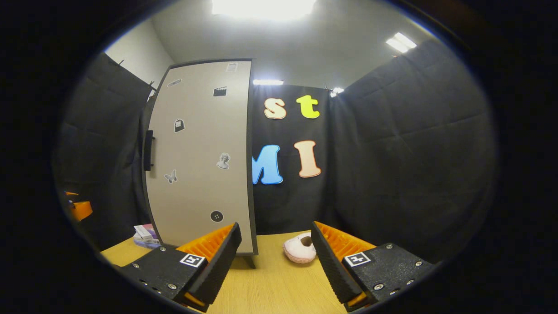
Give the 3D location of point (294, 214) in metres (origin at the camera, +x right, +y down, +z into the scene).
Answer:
(0.127, 0.527, 1.092)

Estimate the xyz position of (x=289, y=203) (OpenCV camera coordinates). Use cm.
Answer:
(8.8, 41.5, 110.3)

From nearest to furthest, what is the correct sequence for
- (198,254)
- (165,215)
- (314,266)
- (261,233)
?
(198,254) < (165,215) < (314,266) < (261,233)

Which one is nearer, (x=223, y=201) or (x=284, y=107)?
(x=223, y=201)

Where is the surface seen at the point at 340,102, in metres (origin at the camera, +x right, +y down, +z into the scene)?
(0.437, -0.435, 0.899)

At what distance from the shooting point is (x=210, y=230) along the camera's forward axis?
36.0cm

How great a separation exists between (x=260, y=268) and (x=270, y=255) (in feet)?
0.366

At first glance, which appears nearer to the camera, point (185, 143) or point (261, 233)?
point (185, 143)

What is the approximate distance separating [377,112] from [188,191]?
2.973 ft

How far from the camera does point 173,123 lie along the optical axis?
1.197 ft

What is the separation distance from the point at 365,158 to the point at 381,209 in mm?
314

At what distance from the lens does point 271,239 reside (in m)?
0.734

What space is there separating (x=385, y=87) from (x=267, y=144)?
3.181 feet

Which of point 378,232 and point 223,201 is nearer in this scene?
point 223,201

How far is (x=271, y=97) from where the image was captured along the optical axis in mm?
1247

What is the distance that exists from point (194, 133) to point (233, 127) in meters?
0.122

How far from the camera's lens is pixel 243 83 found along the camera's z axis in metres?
0.418

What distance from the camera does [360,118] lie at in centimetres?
71.7

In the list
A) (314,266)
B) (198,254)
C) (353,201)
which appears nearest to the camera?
(198,254)

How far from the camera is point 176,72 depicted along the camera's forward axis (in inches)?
14.66

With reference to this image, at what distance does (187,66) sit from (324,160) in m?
1.036

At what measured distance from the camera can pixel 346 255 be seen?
2.92 inches

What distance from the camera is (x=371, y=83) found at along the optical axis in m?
0.616
